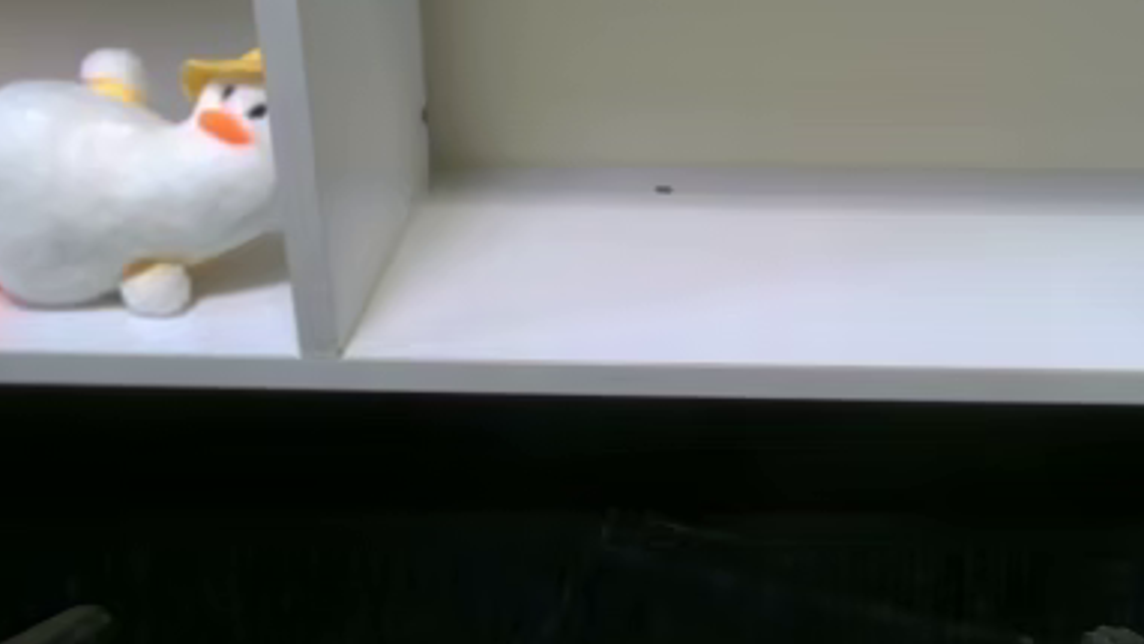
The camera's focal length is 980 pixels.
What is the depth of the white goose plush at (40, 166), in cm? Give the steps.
Actual size ≈ 7.4 cm
Opposite edges: (40, 82), (40, 304)
Size in the image = 304 − 82 = 222 px
Distance from the camera = focal length × actual size ÷ size in the image = 980 × 7.4 ÷ 222 = 32.7 cm
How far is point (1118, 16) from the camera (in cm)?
43.8
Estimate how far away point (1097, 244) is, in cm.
40.3
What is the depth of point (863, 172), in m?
0.47
